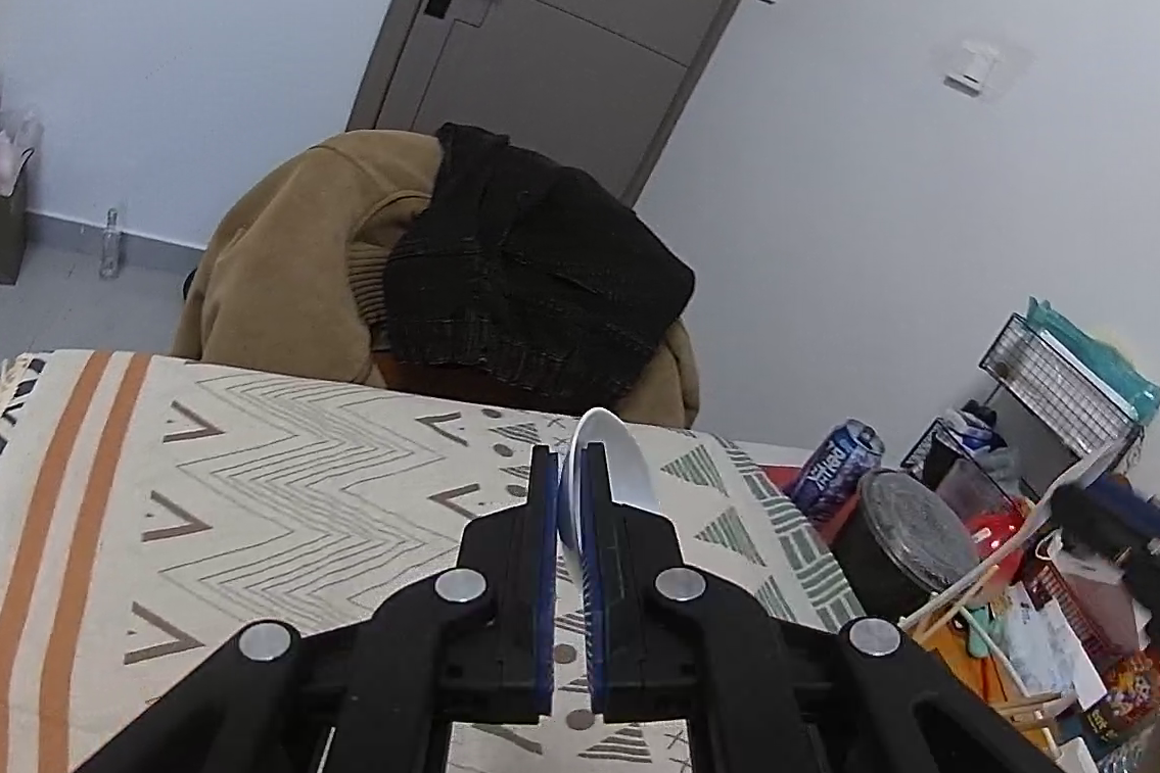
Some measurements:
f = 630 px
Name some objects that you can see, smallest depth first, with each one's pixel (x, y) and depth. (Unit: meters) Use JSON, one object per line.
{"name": "black pot", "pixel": [901, 544], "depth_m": 0.448}
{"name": "brown coat", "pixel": [288, 282], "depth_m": 0.491}
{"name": "blue drink can", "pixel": [832, 474], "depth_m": 0.573}
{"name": "black wire basket", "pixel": [1080, 411], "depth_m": 0.600}
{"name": "black jacket", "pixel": [519, 268], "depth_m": 0.602}

